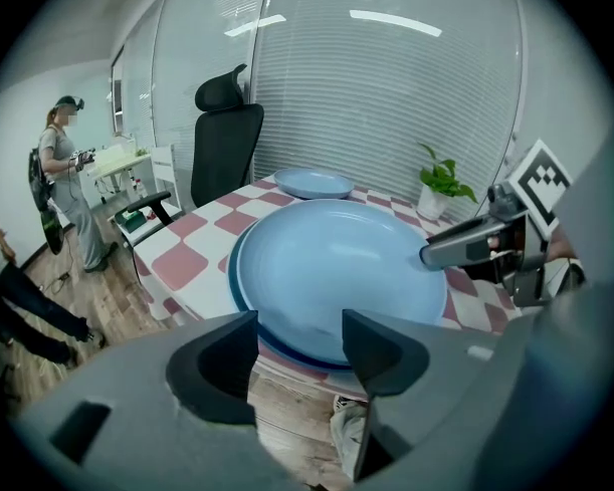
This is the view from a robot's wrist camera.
Can you measure the spot at pixel x=337, y=223 to the spot at pixel x=162, y=220? (in cm) Roughly 96.2 cm in a straight line.
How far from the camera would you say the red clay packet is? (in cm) I'd need a view that shows the red clay packet, and this one doesn't.
Report the depth value at the darker plate. (in cm) Maybe 14.2 cm.
